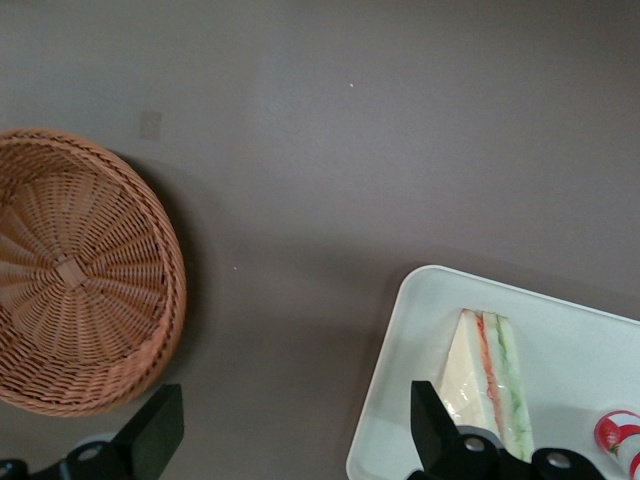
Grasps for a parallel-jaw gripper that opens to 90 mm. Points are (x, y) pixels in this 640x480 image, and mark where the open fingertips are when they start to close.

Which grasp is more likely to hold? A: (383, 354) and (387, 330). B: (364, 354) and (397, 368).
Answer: B

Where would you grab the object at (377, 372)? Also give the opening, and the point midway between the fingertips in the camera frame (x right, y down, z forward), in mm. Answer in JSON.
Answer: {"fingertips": [[368, 352], [394, 362]], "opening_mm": 29, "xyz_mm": [61, 117, 408]}

